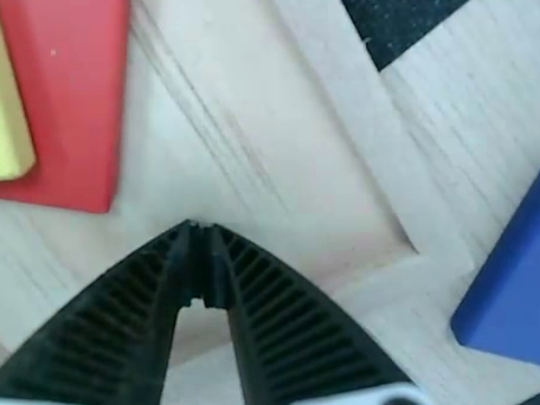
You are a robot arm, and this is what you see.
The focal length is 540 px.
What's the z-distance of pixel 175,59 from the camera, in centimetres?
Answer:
10.2 cm
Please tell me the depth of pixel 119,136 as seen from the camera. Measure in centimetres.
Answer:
10.6 cm
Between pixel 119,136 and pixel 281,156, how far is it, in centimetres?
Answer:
3.4 cm
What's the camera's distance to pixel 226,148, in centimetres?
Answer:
11.2 cm
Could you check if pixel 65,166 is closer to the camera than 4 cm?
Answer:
no
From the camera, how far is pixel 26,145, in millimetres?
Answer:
98 mm
